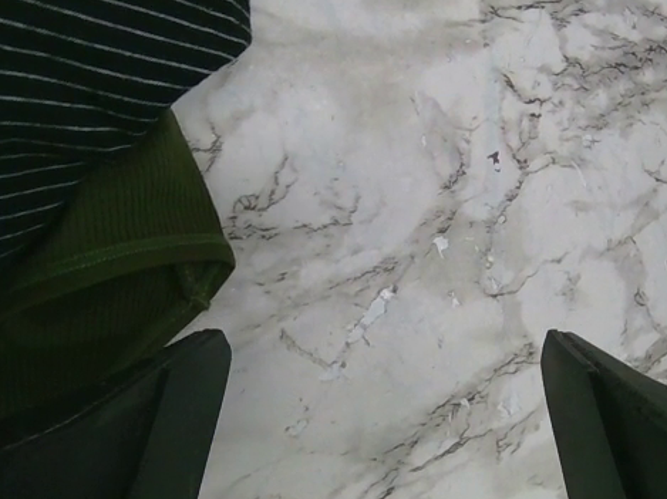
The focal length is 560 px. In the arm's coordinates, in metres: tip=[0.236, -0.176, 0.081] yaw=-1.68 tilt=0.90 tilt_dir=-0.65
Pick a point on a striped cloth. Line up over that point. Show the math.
Striped cloth: pixel (83, 26)
Where the gripper would land: (287, 304)
Gap right in the picture ≈ -0.064 m
Gap up in the picture ≈ 0.076 m
Picture right, in the arm's axes = (cos(yaw), sin(yaw)) = (cos(-1.68), sin(-1.68)) = (-0.109, -0.994)
Picture up, in the arm's axes = (-sin(yaw), cos(yaw)) = (0.994, -0.109)
Move = gap right × picture right + gap up × picture up = -0.064 × (-0.109, -0.994) + 0.076 × (0.994, -0.109) = (0.083, 0.055) m
Goal = tip + move = (0.236, -0.176) + (0.083, 0.055) = (0.319, -0.121) m
Distance to move = √(0.083² + 0.055²) = 0.100 m
Lined up before moving (within 0.02 m)? 0.100 ≥ 0.02, so no
